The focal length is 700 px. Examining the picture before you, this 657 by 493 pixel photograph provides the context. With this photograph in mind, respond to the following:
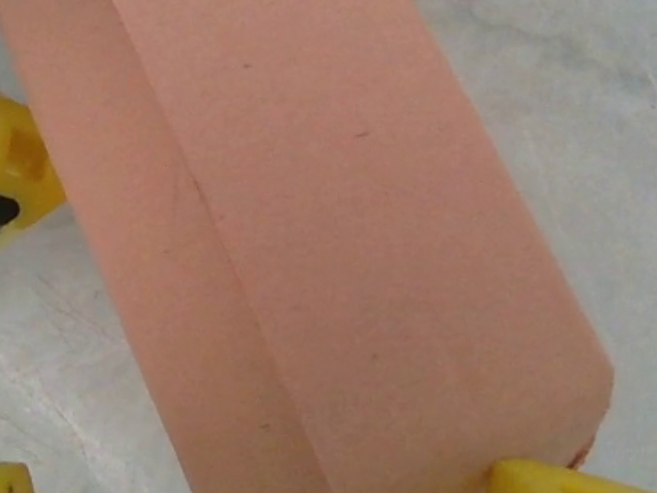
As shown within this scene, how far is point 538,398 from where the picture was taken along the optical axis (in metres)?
0.10

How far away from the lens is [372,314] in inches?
3.77

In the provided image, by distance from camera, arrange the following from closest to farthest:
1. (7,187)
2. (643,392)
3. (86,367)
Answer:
(7,187)
(643,392)
(86,367)

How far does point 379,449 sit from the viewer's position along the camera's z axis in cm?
9.3

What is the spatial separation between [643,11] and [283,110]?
0.14m

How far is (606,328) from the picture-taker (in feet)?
0.63

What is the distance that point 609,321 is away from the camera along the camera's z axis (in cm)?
19.2

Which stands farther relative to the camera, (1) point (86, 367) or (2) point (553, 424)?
(1) point (86, 367)

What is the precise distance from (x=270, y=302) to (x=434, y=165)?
2.9 centimetres

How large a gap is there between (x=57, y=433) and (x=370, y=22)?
0.17 metres

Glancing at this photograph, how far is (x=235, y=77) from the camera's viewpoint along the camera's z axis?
10.1cm

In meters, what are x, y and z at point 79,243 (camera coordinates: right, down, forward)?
(-0.080, -0.001, 0.217)

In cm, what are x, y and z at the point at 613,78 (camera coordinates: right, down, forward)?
(7.6, -4.5, 19.6)

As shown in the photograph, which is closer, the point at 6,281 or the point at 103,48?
the point at 103,48

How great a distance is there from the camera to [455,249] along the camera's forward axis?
3.82 inches

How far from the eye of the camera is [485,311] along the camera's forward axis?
0.316ft

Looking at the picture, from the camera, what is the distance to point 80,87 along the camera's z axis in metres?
0.11

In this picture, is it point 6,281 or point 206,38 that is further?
point 6,281

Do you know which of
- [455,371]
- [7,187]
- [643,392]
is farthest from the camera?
[643,392]

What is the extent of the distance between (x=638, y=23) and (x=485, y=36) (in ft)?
0.13

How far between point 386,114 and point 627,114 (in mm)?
120

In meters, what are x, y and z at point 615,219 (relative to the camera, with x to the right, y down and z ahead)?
(0.075, -0.007, 0.193)
